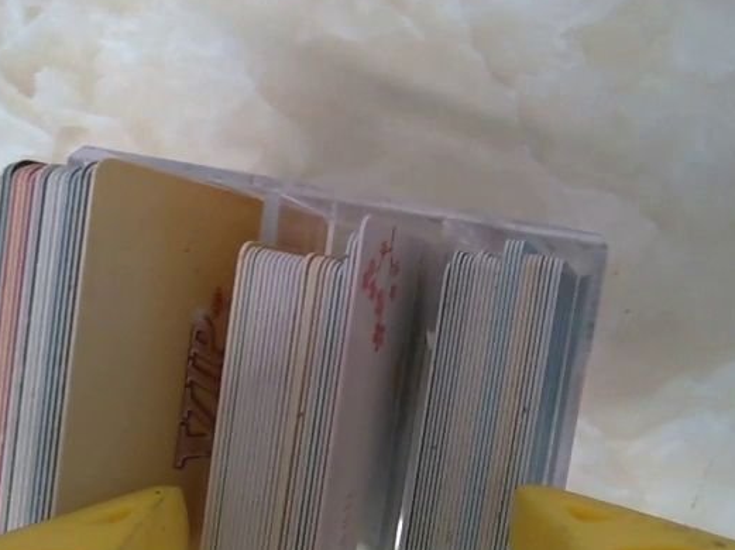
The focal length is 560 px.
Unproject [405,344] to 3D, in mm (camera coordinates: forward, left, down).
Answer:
(114, -8, 14)

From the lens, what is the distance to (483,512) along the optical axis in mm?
100

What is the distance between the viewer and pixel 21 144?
154 mm

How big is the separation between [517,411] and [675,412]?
85 mm

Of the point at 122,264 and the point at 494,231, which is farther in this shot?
the point at 494,231

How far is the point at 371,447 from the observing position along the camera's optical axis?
0.102m

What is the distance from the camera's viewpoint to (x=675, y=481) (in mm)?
159

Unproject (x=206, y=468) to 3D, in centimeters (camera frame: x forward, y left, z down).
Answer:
(10.0, 3.0, 3.6)

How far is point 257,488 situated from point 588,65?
141 millimetres

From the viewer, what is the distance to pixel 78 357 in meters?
0.076

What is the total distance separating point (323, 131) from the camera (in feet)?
0.514

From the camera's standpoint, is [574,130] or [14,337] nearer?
[14,337]

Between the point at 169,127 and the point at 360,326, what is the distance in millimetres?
98

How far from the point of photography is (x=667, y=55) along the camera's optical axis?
16.0 centimetres

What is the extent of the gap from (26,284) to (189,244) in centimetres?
2.6

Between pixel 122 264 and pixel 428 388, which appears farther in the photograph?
pixel 428 388

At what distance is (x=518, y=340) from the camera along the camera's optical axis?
102 mm

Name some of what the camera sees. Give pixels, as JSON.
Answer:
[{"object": "clear rack", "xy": [487, 231]}]
